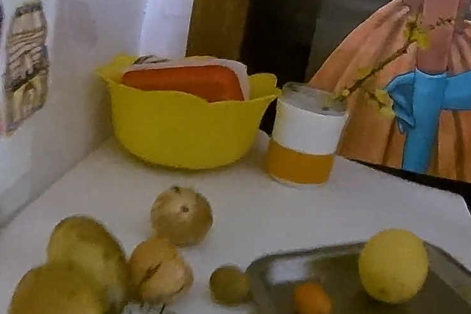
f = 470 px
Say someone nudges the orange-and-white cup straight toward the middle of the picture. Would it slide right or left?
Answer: Left.
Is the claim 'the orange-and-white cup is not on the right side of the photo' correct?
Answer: No.
